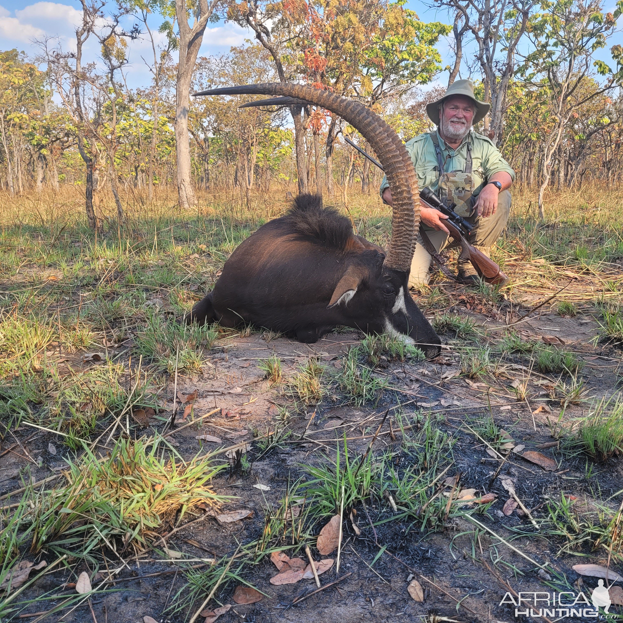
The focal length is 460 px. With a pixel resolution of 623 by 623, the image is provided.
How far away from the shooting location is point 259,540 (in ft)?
5.61

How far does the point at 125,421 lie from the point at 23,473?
21.2 inches

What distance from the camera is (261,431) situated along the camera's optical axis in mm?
2580

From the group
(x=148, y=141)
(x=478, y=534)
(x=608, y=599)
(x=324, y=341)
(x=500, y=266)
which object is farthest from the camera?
(x=148, y=141)

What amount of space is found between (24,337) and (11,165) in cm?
2894

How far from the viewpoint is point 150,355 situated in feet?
11.5

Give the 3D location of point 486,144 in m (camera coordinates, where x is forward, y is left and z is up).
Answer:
(5.76, -2.17, 2.07)

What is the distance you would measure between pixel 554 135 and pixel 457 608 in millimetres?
8737

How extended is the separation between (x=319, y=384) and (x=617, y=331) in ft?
8.47

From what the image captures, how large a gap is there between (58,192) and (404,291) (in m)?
13.8

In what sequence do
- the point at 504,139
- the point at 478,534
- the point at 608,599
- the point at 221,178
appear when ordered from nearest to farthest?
the point at 608,599 < the point at 478,534 < the point at 504,139 < the point at 221,178

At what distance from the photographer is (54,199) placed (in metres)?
11.5

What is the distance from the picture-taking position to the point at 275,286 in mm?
3803

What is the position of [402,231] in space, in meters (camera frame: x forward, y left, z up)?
(3.60, -0.71, 0.62)

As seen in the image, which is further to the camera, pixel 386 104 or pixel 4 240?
pixel 386 104

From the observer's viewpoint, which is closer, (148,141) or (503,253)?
(503,253)

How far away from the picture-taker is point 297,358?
142 inches

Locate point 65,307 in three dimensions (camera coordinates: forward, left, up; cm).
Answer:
(453, 240, 4)

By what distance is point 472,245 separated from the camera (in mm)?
5793

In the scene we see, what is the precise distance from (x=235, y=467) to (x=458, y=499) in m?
1.00

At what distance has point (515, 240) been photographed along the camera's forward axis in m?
6.58

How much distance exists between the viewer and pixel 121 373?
3.16m

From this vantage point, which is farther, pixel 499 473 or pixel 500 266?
pixel 500 266
